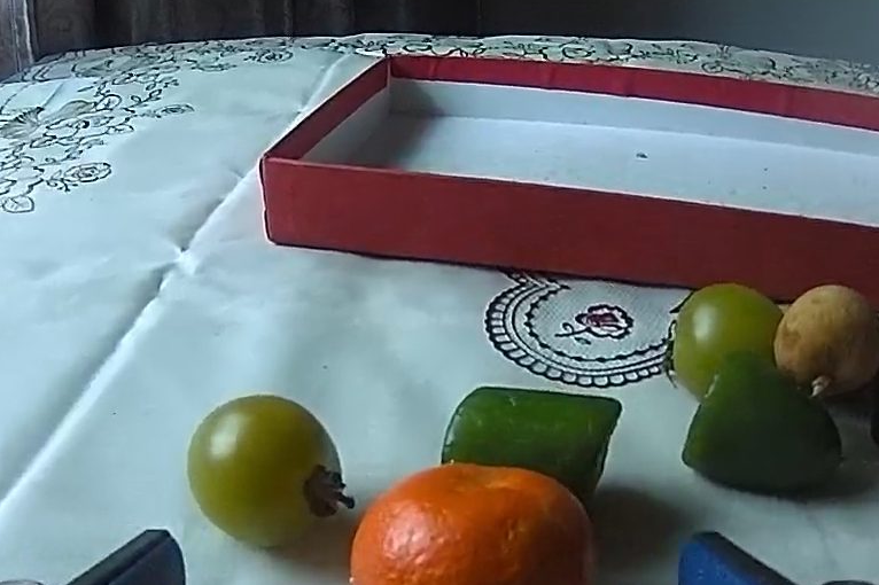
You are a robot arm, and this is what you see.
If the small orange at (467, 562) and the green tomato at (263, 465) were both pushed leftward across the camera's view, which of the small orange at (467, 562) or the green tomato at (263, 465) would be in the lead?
the green tomato
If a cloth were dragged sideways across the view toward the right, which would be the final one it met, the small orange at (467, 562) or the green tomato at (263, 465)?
the small orange
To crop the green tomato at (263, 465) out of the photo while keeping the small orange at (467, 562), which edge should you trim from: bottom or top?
top
